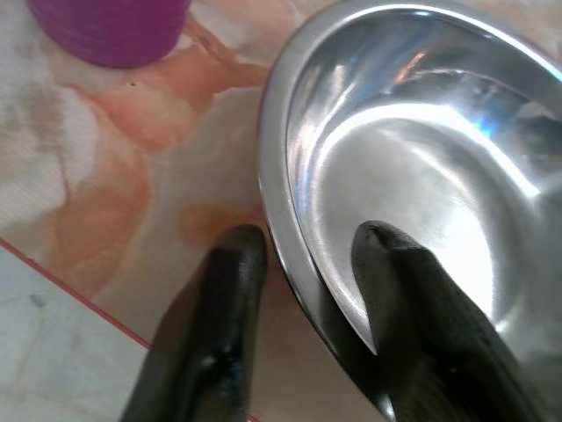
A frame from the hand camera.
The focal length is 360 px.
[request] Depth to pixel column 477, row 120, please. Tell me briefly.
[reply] 16.9 cm or so.
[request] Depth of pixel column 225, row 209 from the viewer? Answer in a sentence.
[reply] That's 13.0 cm.
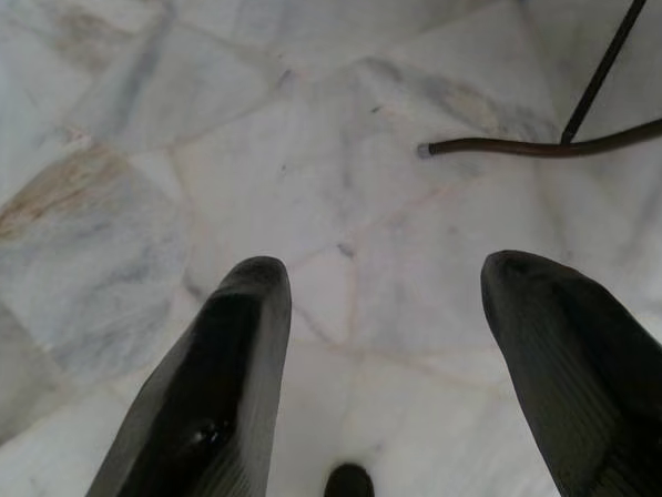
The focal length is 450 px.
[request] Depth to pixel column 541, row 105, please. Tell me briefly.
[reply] 80.6 cm or so.
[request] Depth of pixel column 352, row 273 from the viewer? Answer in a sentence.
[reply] That's 72.2 cm.
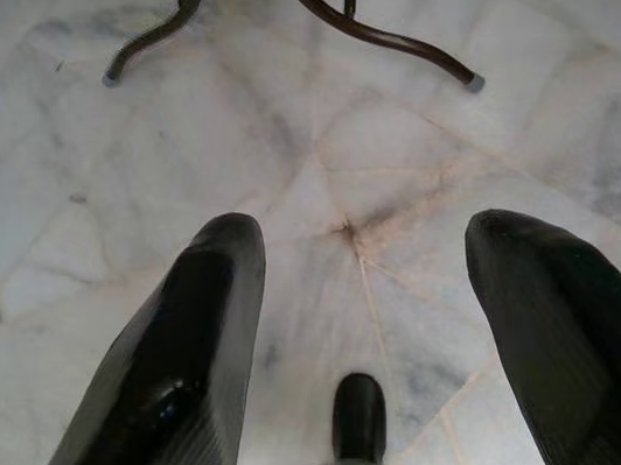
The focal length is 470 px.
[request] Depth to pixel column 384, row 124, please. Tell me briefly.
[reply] 73.1 cm or so.
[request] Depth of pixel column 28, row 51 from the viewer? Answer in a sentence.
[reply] That's 88.1 cm.
